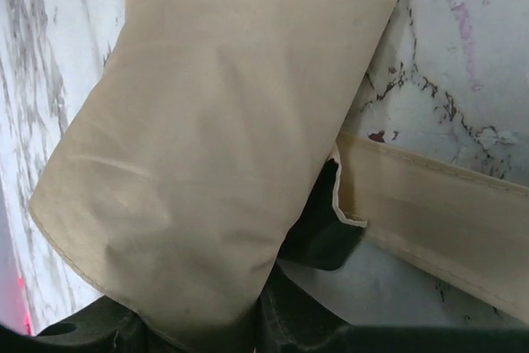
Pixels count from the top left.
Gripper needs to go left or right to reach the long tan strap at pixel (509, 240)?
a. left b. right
b.
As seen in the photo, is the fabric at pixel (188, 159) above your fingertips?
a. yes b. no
a.
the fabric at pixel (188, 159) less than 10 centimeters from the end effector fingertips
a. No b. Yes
b.
